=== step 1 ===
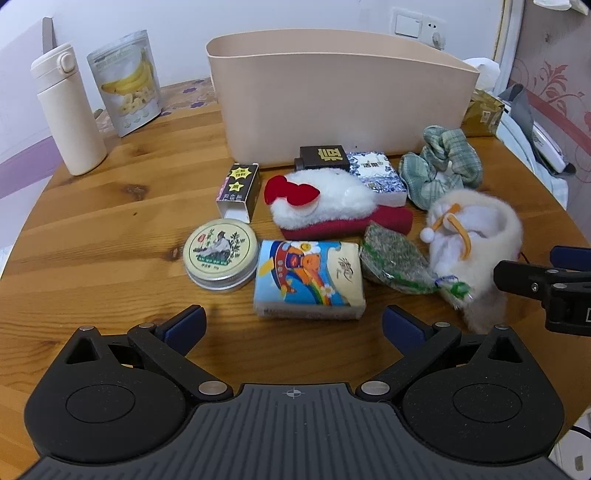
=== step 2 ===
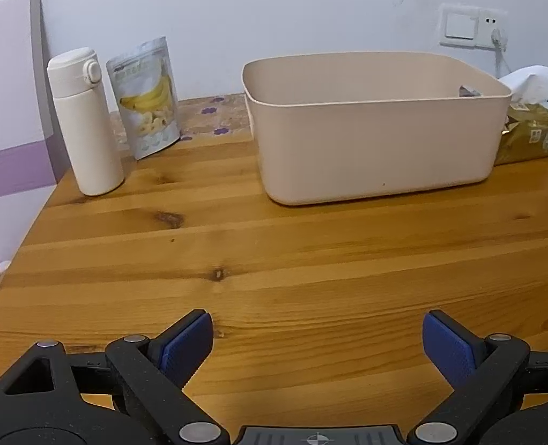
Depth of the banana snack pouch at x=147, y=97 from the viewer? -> Around 52.7 cm
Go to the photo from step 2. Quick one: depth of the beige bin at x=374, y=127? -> Around 35.6 cm
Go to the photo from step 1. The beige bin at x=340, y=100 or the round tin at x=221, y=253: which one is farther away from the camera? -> The beige bin
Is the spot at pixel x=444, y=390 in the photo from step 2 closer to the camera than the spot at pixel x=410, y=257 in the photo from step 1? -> Nope
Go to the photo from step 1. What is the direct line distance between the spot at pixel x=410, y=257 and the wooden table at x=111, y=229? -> Around 25.3 cm
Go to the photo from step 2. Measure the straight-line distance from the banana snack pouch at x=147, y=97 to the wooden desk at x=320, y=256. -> Around 34.6 cm
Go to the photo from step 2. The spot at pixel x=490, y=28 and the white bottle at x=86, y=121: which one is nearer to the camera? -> The white bottle at x=86, y=121
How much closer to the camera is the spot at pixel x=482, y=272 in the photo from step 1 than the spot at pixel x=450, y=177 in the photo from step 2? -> 26.4 cm
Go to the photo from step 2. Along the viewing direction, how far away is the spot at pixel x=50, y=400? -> Around 6.6 cm
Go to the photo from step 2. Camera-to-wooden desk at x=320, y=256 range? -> Around 35.9 cm
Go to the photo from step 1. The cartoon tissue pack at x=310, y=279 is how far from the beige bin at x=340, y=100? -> Around 15.1 cm
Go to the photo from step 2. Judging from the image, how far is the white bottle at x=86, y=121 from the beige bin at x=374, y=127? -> Around 32.2 cm
